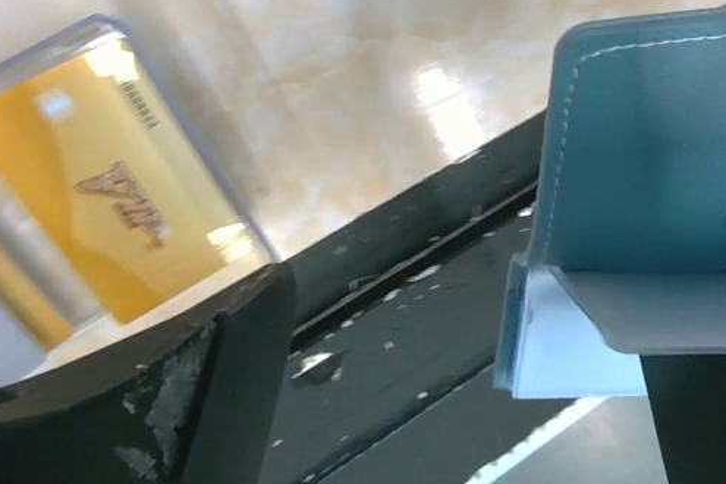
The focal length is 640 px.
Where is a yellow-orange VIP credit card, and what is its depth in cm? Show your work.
Location: (75, 135)
Edges: (35, 76), (177, 294)
Span in the image = √((177 − 35)² + (294 − 76)²) = 260 px
True span ≈ 8.5 cm
Depth = focal length × true span ÷ span in the image = 640 × 8.5 ÷ 260 = 20.9 cm
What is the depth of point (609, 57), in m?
0.100
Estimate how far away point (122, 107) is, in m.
0.209
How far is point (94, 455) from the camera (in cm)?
6.9
